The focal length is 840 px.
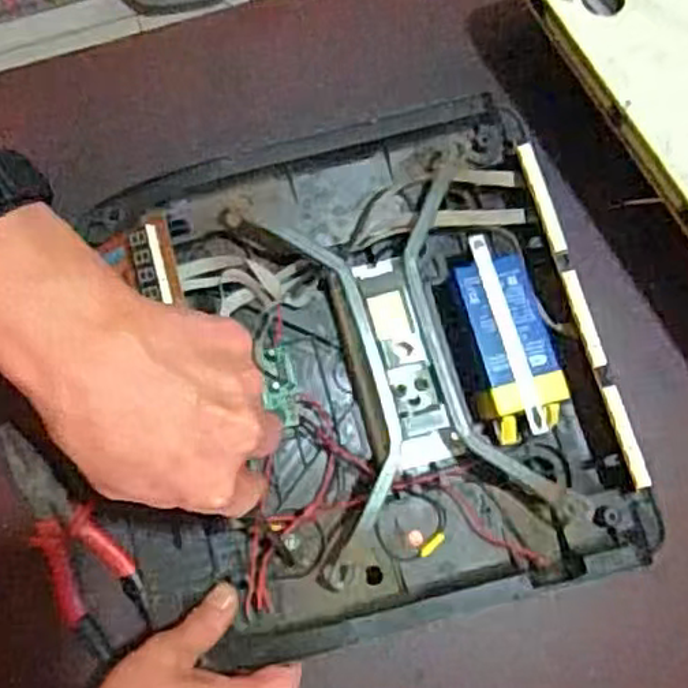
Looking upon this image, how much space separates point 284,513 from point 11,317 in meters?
0.29

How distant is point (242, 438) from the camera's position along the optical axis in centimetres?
35.3

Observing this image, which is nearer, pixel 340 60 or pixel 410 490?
pixel 410 490

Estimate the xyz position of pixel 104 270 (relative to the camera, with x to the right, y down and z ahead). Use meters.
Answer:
(-0.098, -0.030, 0.334)

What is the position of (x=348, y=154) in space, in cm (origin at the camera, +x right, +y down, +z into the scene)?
(0.2, -13.2, 57.7)

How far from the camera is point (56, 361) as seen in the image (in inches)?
12.64

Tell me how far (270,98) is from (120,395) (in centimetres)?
39.3

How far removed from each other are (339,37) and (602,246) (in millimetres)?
266

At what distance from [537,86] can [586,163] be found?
69 millimetres

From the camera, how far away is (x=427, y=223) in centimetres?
57.0

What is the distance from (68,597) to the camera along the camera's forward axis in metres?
0.56

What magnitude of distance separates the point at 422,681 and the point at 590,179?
0.38 m

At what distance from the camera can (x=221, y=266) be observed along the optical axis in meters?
0.56

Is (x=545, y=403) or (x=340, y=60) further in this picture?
(x=340, y=60)

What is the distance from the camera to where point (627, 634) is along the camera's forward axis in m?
0.59

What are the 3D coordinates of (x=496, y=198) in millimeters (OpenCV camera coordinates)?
(109, -107, 618)

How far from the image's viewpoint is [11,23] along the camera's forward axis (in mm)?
1408

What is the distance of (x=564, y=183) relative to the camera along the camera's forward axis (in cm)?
64.7

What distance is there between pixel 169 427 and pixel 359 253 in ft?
0.91

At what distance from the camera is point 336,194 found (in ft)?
1.90
